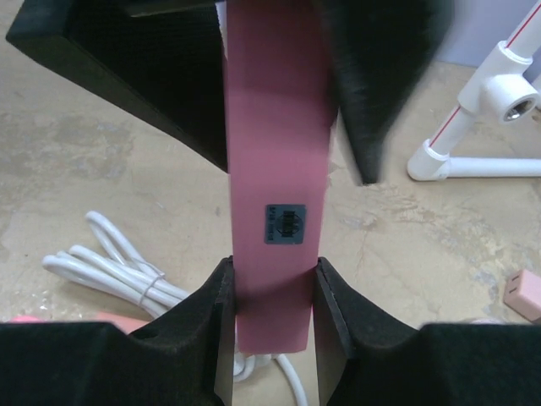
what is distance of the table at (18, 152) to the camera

34.1 cm.

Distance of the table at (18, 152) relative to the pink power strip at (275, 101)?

34.3 cm.

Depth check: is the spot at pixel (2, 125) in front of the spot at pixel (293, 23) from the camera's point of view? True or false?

False.

